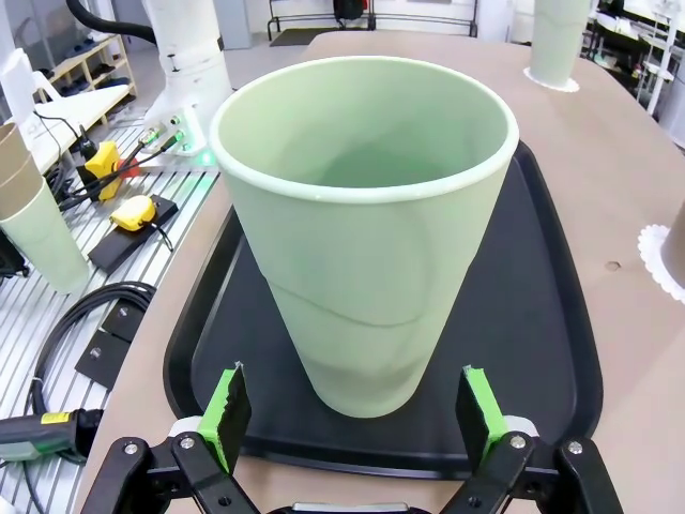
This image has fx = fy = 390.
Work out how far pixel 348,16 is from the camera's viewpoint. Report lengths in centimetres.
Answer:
About 307.9 centimetres.
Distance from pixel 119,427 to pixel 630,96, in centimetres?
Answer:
Roughly 81.9 centimetres in a straight line.
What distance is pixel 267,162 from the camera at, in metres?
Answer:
Estimated at 0.132 metres.
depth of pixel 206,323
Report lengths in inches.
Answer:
Its depth is about 9.6 inches.
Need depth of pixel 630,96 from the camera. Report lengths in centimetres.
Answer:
It's about 50.1 centimetres away.
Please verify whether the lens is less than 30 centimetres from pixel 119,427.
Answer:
Yes.
